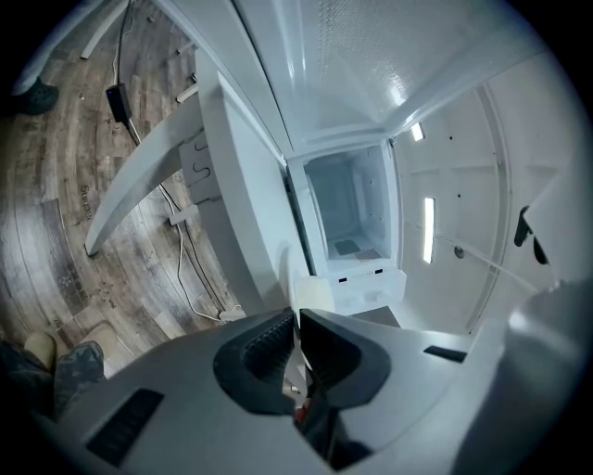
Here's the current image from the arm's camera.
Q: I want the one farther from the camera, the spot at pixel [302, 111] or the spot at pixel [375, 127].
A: the spot at pixel [375, 127]
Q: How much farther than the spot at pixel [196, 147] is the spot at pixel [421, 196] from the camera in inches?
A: 100.4 inches
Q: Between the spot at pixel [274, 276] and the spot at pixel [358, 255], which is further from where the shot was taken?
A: the spot at pixel [358, 255]
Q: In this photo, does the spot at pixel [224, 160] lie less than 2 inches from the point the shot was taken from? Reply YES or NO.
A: NO
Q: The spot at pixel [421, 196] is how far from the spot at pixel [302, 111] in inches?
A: 158.9 inches
